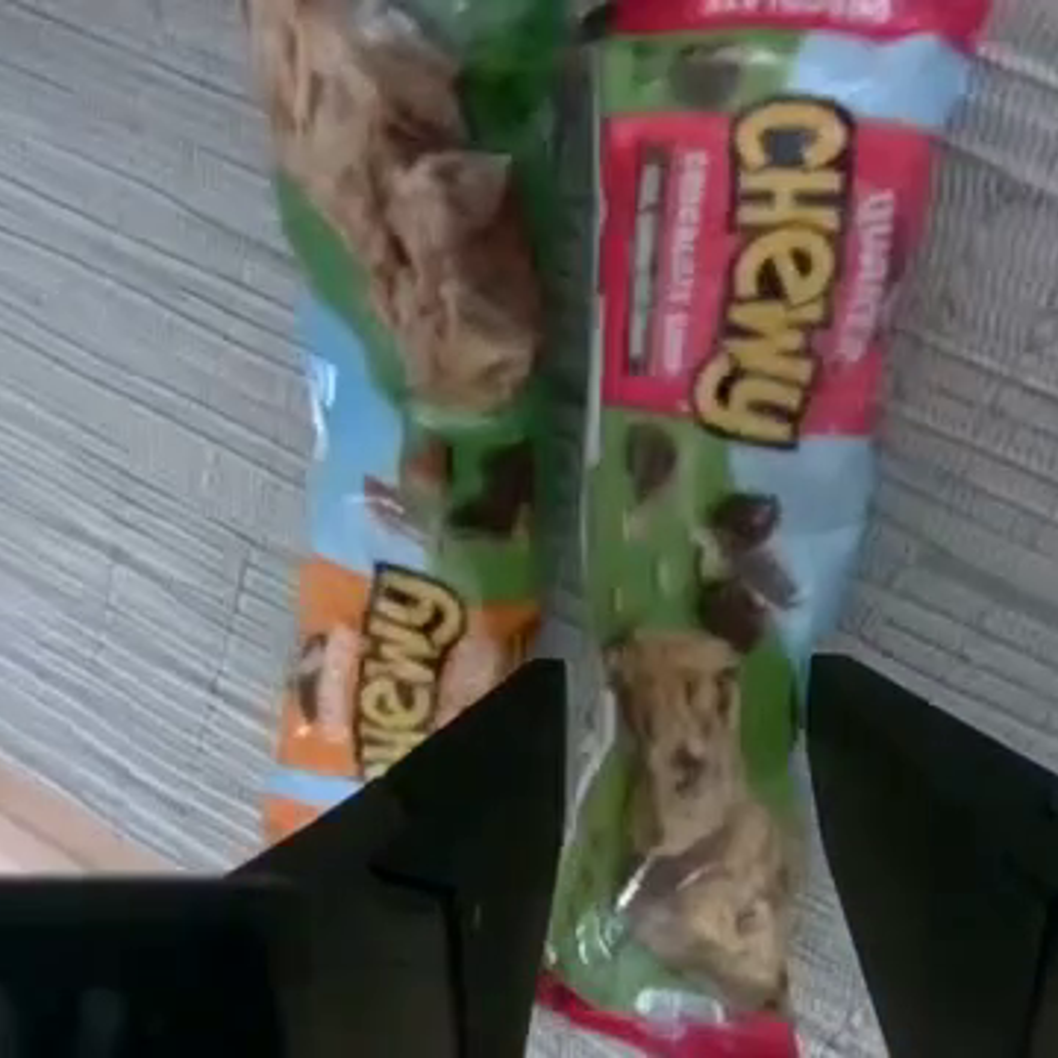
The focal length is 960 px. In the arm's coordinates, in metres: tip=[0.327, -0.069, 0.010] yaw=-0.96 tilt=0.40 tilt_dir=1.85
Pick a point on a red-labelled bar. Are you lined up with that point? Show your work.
Red-labelled bar: pixel (686, 733)
Where the gripper would land: (694, 703)
Gap right in the picture ≈ -0.001 m
Gap up in the picture ≈ -0.003 m
Picture right, in the arm's axes = (cos(yaw), sin(yaw)) = (cos(-0.96), sin(-0.96)) = (0.574, -0.819)
Picture up, in the arm's axes = (-sin(yaw), cos(yaw)) = (0.819, 0.574)
Move = gap right * picture right + gap up * picture up = -0.001 * (0.574, -0.819) + (-0.003) * (0.819, 0.574) = (-0.003, -0.001) m
Target = tip + move = (0.327, -0.069) + (-0.003, -0.001) = (0.324, -0.070) m
Distance to move = sqrt((-0.003)^2 + (-0.001)^2) = 0.003 m
Lined up (within 0.02 m)? 0.003 < 0.02, so yes
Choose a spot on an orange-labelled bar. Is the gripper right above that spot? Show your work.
Orange-labelled bar: pixel (389, 442)
Where the gripper would land: (694, 703)
Gap right in the picture ≈ -0.039 m
Gap up in the picture ≈ 0.028 m
Picture right, in the arm's axes = (cos(yaw), sin(yaw)) = (cos(-0.96), sin(-0.96)) = (0.574, -0.819)
Picture up, in the arm's axes = (-sin(yaw), cos(yaw)) = (0.819, 0.574)
Move = gap right * picture right + gap up * picture up = -0.039 * (0.574, -0.819) + 0.028 * (0.819, 0.574) = (0.001, 0.048) m
Target = tip + move = (0.327, -0.069) + (0.001, 0.048) = (0.328, -0.021) m
Distance to move = sqrt(0.001^2 + 0.048^2) = 0.048 m
Lined up (within 0.02 m)? 0.048 >= 0.02, so no
